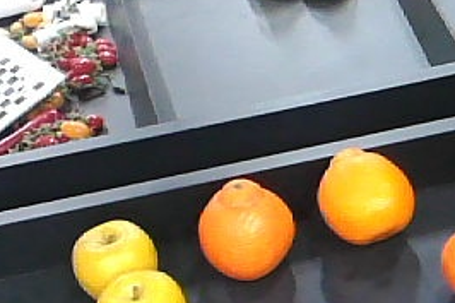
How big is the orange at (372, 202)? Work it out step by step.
Actual size ≈ 9.2 cm
Edge pixels: (322, 177), (409, 220)
Apparent size = √((409 - 322)² + (220 - 177)²) = 97 px
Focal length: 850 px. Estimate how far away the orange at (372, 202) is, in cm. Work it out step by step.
Depth = focal length × actual size / apparent size = 850 × 9.2 / 97 = 80.6 cm
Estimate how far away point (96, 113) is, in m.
1.106
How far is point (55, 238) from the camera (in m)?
0.857
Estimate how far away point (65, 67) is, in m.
1.156
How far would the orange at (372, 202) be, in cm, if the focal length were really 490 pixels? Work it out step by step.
Depth = focal length × actual size / apparent size = 490 × 9.2 / 97 = 46.5 cm
